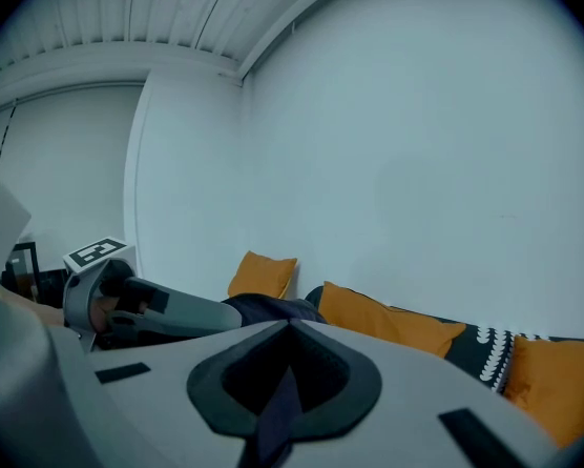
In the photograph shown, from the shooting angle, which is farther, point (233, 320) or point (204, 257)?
point (204, 257)

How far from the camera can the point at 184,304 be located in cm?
10.2

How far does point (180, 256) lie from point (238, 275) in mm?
544

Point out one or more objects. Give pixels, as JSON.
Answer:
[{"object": "dark strap", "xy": [278, 406]}]

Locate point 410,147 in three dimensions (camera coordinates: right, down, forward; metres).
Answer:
(0.442, -0.330, 0.481)

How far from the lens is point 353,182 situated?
27.05 inches

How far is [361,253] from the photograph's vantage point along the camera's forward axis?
26.55 inches

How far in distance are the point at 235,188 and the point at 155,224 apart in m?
0.749

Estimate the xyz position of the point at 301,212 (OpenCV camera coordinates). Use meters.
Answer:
(0.059, -0.124, 0.932)

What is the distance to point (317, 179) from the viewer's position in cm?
83.7

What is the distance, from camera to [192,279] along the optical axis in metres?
1.200

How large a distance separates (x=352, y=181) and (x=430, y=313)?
2.097 feet

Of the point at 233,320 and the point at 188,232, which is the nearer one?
the point at 233,320

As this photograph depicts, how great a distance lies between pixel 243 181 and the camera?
140.7 centimetres

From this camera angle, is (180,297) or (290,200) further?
(290,200)

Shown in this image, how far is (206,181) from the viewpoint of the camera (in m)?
1.255

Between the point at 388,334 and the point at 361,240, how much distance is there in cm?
39.9

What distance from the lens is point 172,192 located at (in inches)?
43.26
